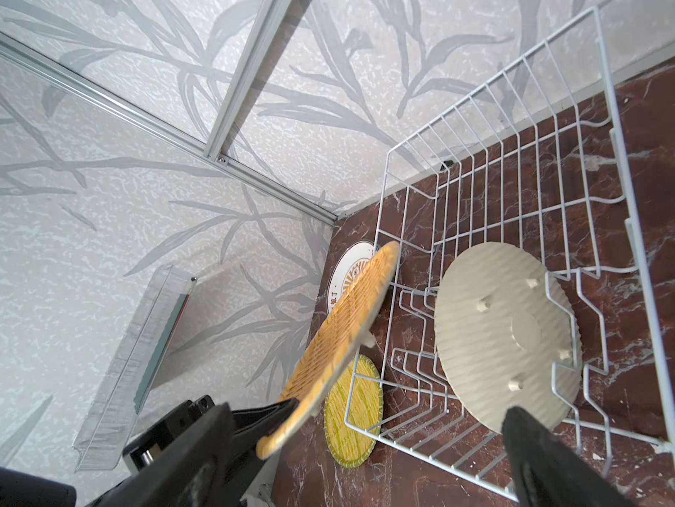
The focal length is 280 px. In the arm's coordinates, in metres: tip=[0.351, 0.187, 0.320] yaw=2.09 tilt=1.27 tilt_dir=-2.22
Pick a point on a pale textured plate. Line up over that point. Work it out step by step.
Pale textured plate: pixel (501, 328)
Where the gripper would land: (638, 453)
Gap right in the picture ≈ -0.037 m
Gap up in the picture ≈ 0.090 m
Picture right, in the arm's axes = (cos(yaw), sin(yaw)) = (cos(2.09), sin(2.09)) = (-0.496, 0.868)
Picture up, in the arm's axes = (-sin(yaw), cos(yaw)) = (-0.868, -0.496)
Move = gap right × picture right + gap up × picture up = -0.037 × (-0.496, 0.868) + 0.090 × (-0.868, -0.496) = (-0.060, -0.077) m
Target = tip + move = (0.351, 0.187) + (-0.060, -0.077) = (0.291, 0.110) m
Length of the move = √((-0.060)² + (-0.077)²) = 0.098 m
Lined up to begin with (within 0.02 m)? 0.098 ≥ 0.02, so no
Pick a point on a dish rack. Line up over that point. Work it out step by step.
Dish rack: pixel (524, 178)
Where the gripper would land: (638, 453)
Gap right in the picture ≈ 0.006 m (measured parallel to the ground, though from here the point appears left of the landing spot)
Gap up in the picture ≈ 0.329 m
Picture right, in the arm's axes = (cos(yaw), sin(yaw)) = (cos(2.09), sin(2.09)) = (-0.496, 0.868)
Picture up, in the arm's axes = (-sin(yaw), cos(yaw)) = (-0.868, -0.496)
Move = gap right × picture right + gap up × picture up = 0.006 × (-0.496, 0.868) + 0.329 × (-0.868, -0.496) = (-0.289, -0.158) m
Target = tip + move = (0.351, 0.187) + (-0.289, -0.158) = (0.062, 0.029) m
Length of the move = √((-0.289)² + (-0.158)²) = 0.329 m
Lined up to begin with (within 0.02 m)? 0.329 ≥ 0.02, so no
